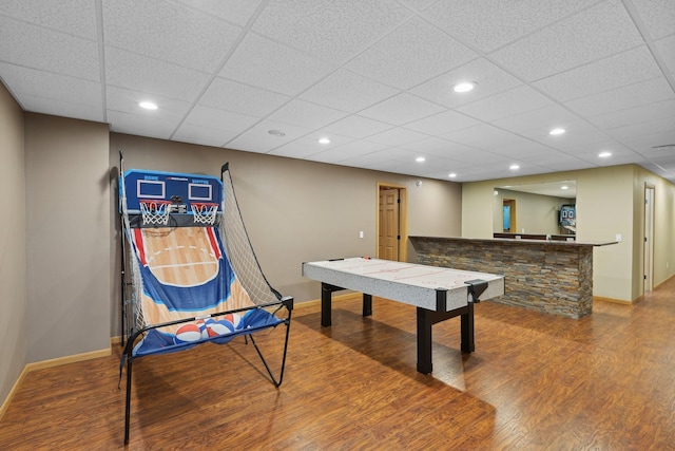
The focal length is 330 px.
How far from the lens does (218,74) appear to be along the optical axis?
7.53 feet

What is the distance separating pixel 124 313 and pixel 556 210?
1366 cm

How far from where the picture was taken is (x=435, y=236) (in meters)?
7.03

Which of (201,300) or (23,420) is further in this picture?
(201,300)

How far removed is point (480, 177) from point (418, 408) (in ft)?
19.5

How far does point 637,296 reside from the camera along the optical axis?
5676 millimetres

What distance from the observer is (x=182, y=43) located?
190 centimetres

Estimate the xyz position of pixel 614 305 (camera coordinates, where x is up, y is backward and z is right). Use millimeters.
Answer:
(-1301, -5367, 4492)

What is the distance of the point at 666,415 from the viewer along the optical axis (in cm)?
230

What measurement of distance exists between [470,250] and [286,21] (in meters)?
5.19

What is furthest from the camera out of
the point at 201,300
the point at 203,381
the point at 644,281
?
the point at 644,281

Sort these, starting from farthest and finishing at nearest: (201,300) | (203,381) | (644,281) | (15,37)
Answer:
(644,281) → (201,300) → (203,381) → (15,37)

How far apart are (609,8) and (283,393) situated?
3.10 meters

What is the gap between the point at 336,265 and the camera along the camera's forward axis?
432cm

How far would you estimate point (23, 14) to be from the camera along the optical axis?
1625 mm

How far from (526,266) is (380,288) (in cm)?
320

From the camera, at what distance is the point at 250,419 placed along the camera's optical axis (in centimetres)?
228

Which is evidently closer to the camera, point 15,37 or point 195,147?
point 15,37

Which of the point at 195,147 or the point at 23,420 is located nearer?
the point at 23,420

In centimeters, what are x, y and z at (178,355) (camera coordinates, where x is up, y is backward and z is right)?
(-133, -339, -163)

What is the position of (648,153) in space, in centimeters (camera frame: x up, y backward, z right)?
(101, -464, 436)

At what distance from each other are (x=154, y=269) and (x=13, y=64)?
1.95 m

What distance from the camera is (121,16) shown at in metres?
1.64
